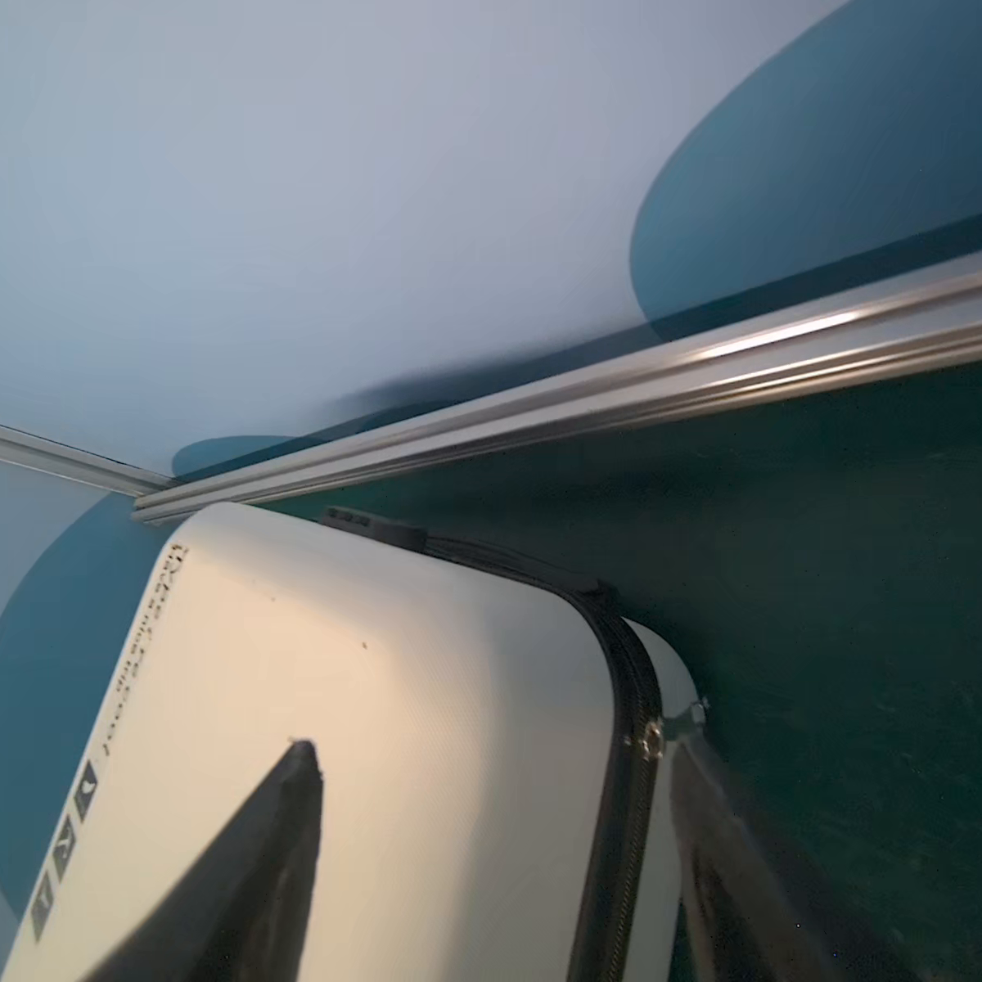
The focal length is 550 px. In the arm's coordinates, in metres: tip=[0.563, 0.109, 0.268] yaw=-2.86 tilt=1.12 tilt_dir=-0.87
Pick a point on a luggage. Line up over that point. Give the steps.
Luggage: pixel (374, 722)
Spot straight below the gripper: (814, 769)
Error right in the image ≈ -0.090 m
Error up in the image ≈ 0.015 m
Image right, in the arm's axes = (cos(yaw), sin(yaw)) = (cos(-2.86), sin(-2.86)) = (-0.961, -0.278)
Image up, in the arm's axes = (-sin(yaw), cos(yaw)) = (0.278, -0.961)
Move = error right · image right + error up · image up = -0.090 · (-0.961, -0.278) + 0.015 · (0.278, -0.961) = (0.091, 0.011) m
Target = tip + move = (0.563, 0.109) + (0.091, 0.011) = (0.654, 0.120) m
Length of the move = √(0.091² + 0.011²) = 0.092 m
Lined up to begin with (within 0.02 m)? 0.092 ≥ 0.02, so no
